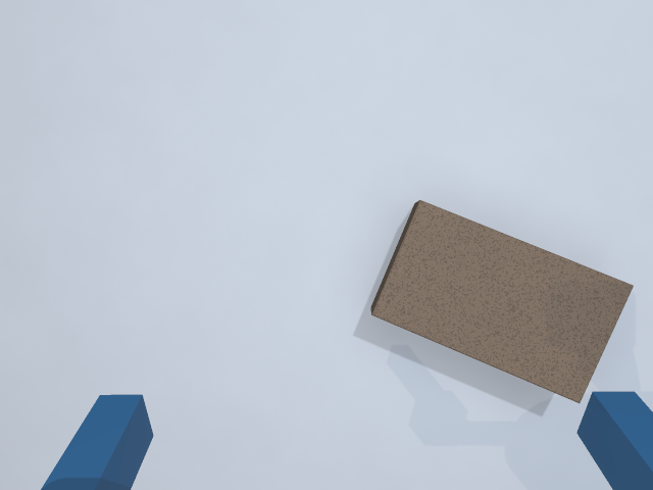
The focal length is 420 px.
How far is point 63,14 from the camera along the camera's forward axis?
0.29m

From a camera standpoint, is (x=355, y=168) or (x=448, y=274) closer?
(x=448, y=274)

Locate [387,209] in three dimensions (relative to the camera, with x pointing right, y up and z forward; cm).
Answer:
(4.0, 2.3, 27.7)

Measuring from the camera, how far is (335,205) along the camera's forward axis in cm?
28.0

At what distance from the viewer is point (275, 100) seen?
0.922 ft

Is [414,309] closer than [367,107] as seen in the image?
Yes

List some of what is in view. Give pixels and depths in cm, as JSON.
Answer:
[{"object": "box", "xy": [500, 300], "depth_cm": 24.5}]

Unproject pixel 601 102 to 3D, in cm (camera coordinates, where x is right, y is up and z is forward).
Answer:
(17.4, 9.0, 26.4)

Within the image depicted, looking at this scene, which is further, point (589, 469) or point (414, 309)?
point (589, 469)

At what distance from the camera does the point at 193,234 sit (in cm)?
28.8

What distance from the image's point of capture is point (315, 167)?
0.919 feet

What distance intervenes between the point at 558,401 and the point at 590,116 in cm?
18.4

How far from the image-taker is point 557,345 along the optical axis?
24.3 centimetres

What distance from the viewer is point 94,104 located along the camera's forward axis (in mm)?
292

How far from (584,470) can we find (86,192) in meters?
0.38

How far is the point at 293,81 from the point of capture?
28.0cm

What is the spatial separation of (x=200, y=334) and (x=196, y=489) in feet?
0.36

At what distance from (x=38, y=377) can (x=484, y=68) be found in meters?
0.38
